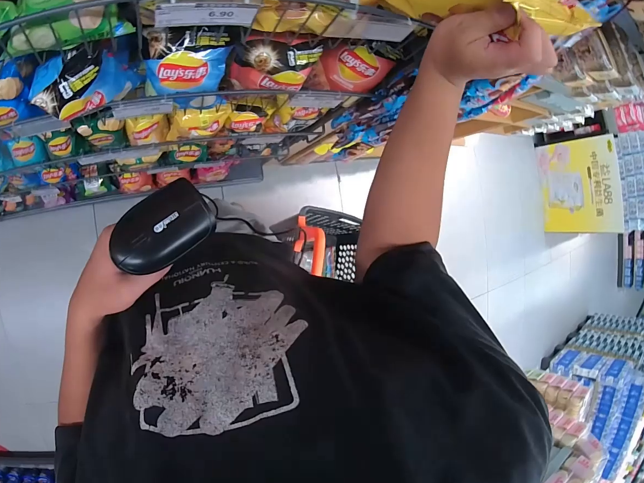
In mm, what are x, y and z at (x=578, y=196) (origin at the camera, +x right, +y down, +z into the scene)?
(2587, -437, 2611)

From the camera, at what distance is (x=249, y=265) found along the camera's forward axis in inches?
16.24

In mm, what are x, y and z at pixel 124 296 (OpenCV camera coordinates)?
(-194, 55, 290)

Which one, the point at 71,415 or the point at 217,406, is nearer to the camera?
the point at 217,406

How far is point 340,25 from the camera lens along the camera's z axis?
0.338 m

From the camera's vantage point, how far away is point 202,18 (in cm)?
26.7

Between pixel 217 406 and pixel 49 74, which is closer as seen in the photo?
pixel 217 406

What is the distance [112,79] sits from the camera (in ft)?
1.253

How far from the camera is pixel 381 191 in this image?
1.293ft

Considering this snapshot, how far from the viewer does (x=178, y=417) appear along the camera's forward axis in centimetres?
21.7

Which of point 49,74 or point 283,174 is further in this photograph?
point 283,174

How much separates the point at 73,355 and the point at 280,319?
243 mm

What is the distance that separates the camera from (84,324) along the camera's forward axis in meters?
0.284

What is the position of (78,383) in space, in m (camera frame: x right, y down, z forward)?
(-0.274, 0.167, 0.288)

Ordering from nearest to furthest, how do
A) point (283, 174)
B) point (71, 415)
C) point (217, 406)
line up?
point (217, 406)
point (71, 415)
point (283, 174)

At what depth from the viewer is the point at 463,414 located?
0.642 ft

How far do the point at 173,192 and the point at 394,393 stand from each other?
247 mm

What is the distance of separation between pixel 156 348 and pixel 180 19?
1.067 ft

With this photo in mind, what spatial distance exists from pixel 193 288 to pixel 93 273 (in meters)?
0.113

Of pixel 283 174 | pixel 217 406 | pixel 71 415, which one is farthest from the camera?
pixel 283 174

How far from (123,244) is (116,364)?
12.9cm

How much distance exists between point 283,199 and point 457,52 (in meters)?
1.300

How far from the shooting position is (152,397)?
226 mm
